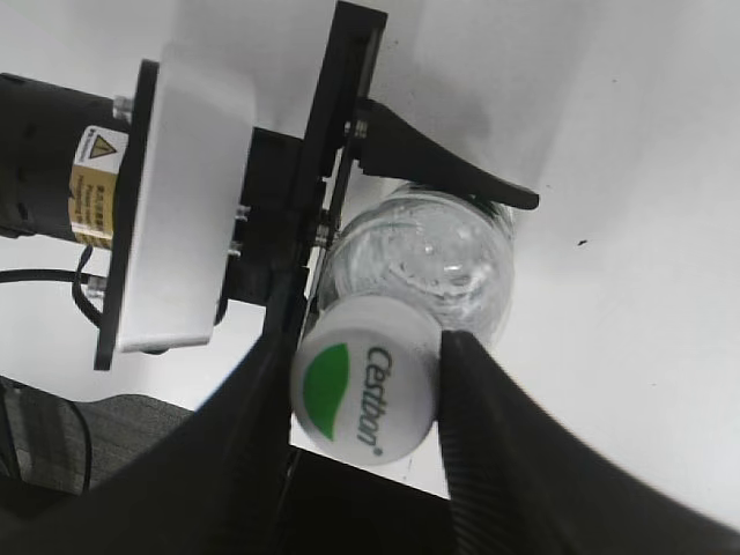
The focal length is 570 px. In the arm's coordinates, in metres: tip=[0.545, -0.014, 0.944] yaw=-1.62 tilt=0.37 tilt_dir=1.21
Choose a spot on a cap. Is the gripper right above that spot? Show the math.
Cap: at (367, 377)
Spot straight below the gripper: (367, 375)
Error right in the picture ≈ 0.004 m
Error up in the picture ≈ 0.007 m
Picture right, in the arm's axes = (cos(yaw), sin(yaw)) = (cos(-1.62), sin(-1.62)) = (-0.049, -0.999)
Picture up, in the arm's axes = (-sin(yaw), cos(yaw)) = (0.999, -0.049)
Move = error right × picture right + error up × picture up = 0.004 × (-0.049, -0.999) + 0.007 × (0.999, -0.049) = (0.007, -0.004) m
Goal = tip + move = (0.545, -0.014) + (0.007, -0.004) = (0.552, -0.018) m
Distance to move = √(0.007² + (-0.004)²) = 0.008 m
Lined up (within 0.02 m)? 0.008 < 0.02, so yes
